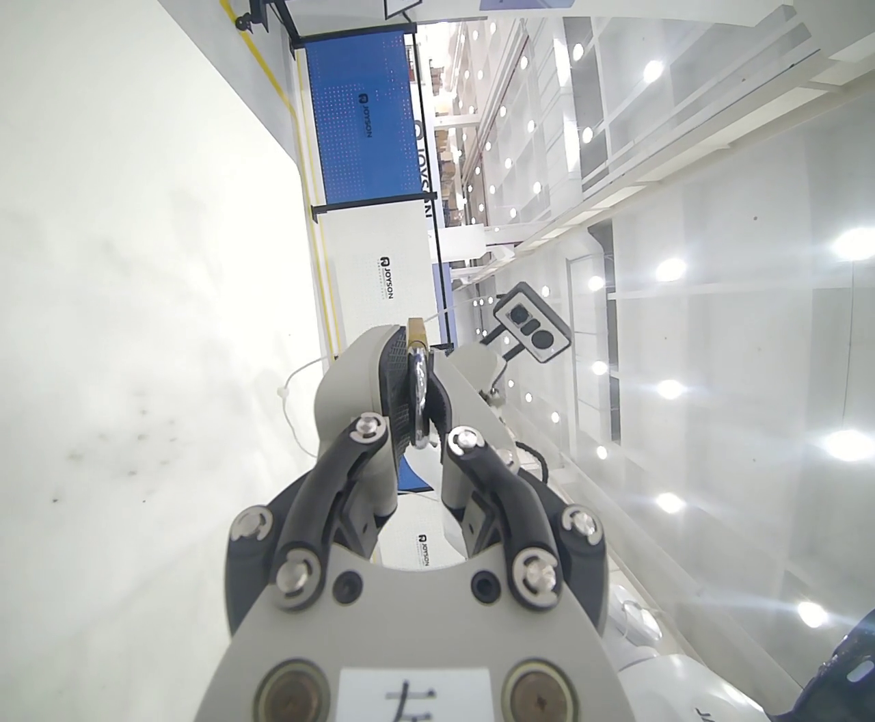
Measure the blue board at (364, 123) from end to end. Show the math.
Physical size ≈ 130.2 cm
Edges: (354, 35), (374, 198)
Size in pixels = √((374 - 354)² + (198 - 35)²) = 164 px
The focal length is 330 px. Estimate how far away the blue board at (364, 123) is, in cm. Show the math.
Depth = focal length × physical size / size in pixels = 330 × 130.2 / 164 = 262.0 cm
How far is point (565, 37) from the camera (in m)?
5.495
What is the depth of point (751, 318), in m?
3.825
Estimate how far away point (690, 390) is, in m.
4.693
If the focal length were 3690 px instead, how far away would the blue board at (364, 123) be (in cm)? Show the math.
Depth = focal length × physical size / size in pixels = 3690 × 130.2 / 164 = 2929.5 cm
